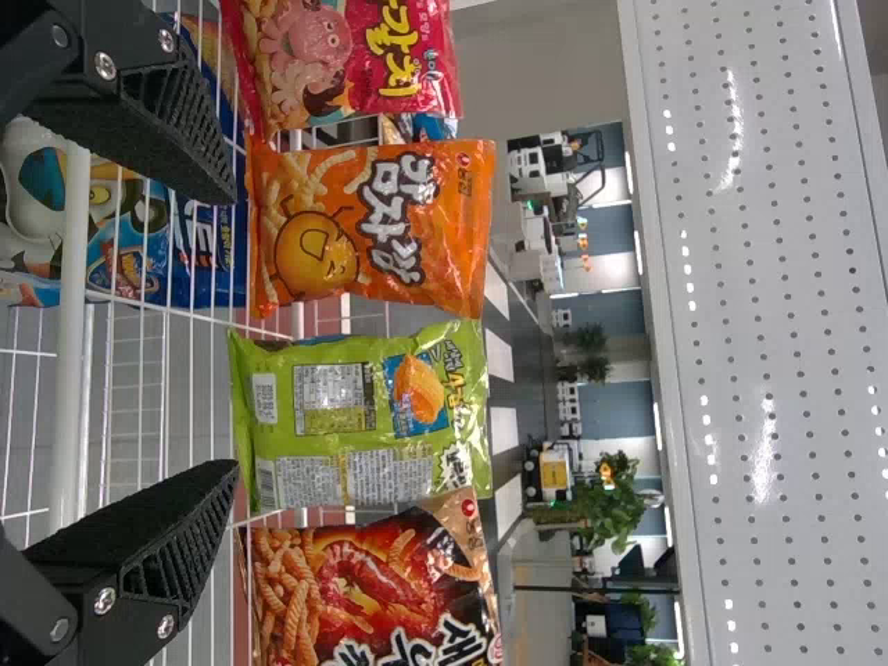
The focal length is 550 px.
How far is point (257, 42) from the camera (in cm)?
47.3
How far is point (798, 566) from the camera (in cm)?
42.0
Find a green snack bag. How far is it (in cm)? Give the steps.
Location: (358, 422)
Opposite edges: (233, 421), (484, 410)
Span in pixels = √((484 − 233)² + (421 − 410)²) = 251 px
True span ≈ 21.1 cm
Distance = focal length × true span / span in pixels = 550 × 21.1 / 251 = 46.2 cm
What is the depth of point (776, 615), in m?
0.419
